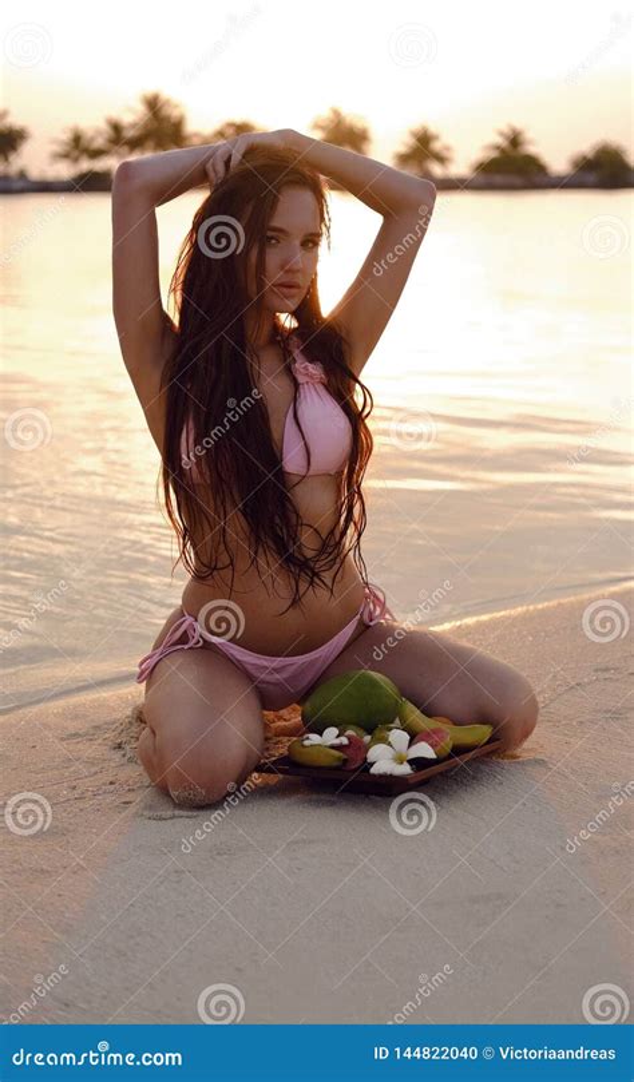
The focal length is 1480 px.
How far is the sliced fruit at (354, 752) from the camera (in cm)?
343.0
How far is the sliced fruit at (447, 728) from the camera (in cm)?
359.6
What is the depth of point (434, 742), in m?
3.484
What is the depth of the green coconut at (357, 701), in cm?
356.6
